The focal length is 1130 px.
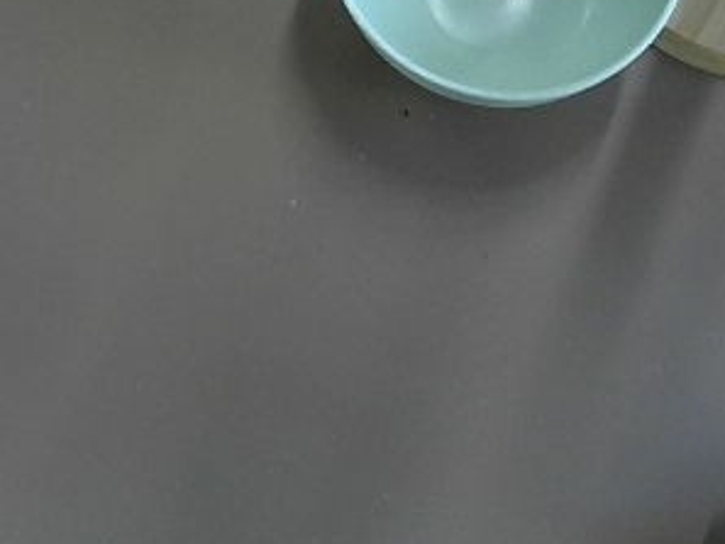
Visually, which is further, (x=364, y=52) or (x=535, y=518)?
(x=364, y=52)

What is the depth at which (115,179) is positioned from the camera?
445 millimetres

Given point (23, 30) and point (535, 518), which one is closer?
point (535, 518)

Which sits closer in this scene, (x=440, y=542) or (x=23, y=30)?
(x=440, y=542)

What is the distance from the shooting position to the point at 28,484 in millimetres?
427

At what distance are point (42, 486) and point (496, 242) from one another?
19.2 centimetres

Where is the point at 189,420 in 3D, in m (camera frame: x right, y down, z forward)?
(-0.064, 0.055, 0.430)

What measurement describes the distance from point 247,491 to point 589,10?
0.741 feet

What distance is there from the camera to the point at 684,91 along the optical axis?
452mm

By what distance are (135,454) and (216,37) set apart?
166mm

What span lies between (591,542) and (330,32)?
0.222 metres

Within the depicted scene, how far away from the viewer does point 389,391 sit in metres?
0.432

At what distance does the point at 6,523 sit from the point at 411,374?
15.7cm

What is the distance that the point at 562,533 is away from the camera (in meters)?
0.424

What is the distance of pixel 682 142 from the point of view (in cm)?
44.8

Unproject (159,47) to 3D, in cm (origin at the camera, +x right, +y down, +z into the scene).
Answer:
(-8.2, -9.1, 45.4)

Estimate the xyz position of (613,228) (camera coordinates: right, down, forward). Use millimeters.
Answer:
(99, -17, 442)

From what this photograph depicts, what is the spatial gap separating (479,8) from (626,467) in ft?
0.615

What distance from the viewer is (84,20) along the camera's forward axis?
17.96 inches

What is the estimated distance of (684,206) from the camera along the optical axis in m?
0.444

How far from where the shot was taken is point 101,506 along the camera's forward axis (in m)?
0.425
